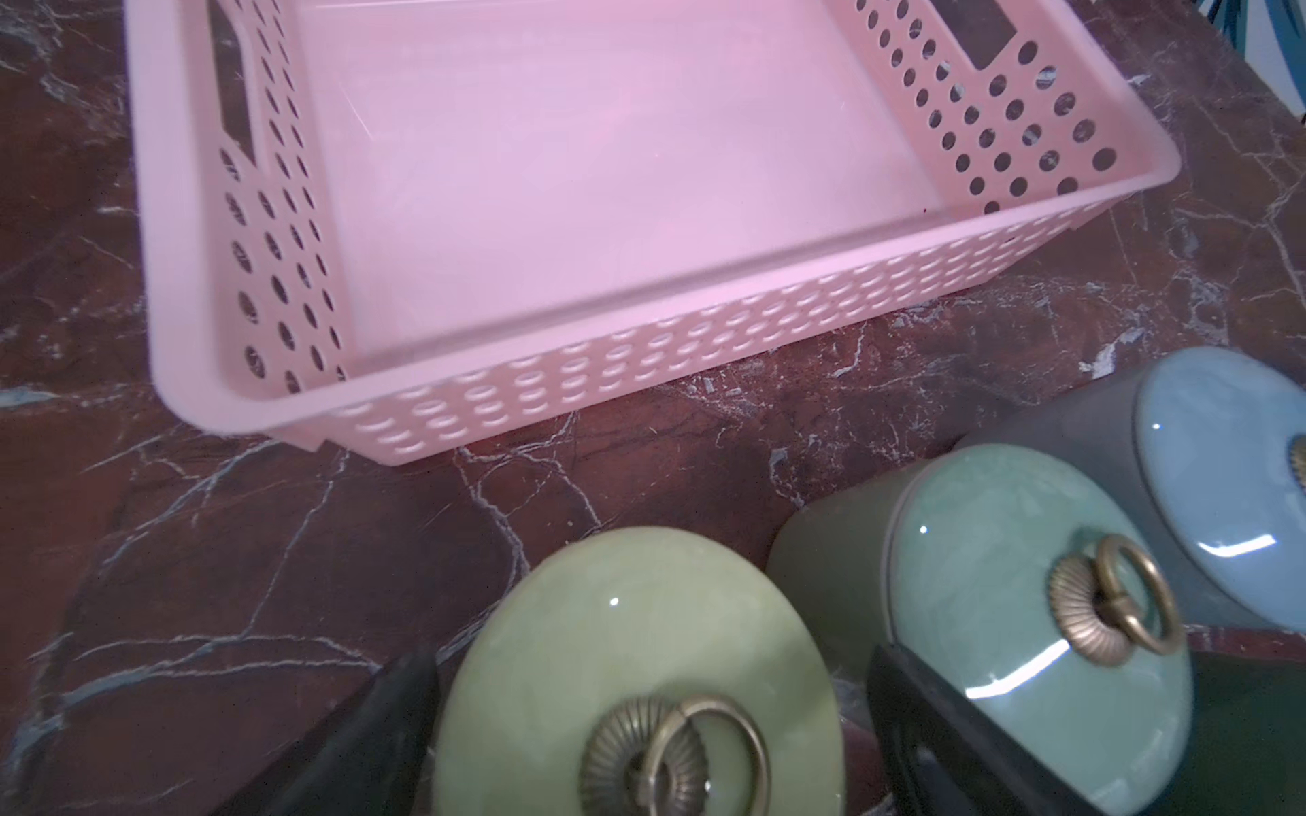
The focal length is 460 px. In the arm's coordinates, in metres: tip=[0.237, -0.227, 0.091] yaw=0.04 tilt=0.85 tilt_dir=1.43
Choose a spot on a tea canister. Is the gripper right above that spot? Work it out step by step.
Tea canister: pixel (621, 622)
Spot straight below the gripper: (652, 664)
Error right in the image: about -0.008 m
Error up in the image: about 0.008 m
Image right, in the arm's axes = (cos(yaw), sin(yaw)) = (cos(0.04), sin(0.04)) = (0.999, 0.040)
Image up, in the arm's axes = (-sin(yaw), cos(yaw)) = (-0.040, 0.999)
Move = error right * image right + error up * image up = -0.008 * (0.999, 0.040) + 0.008 * (-0.040, 0.999) = (-0.008, 0.008) m
Goal = tip + move = (0.237, -0.227) + (-0.008, 0.008) = (0.229, -0.219) m
Distance to move = sqrt((-0.008)^2 + 0.008^2) = 0.011 m
Lined up (within 0.02 m)? 0.011 < 0.02, so yes
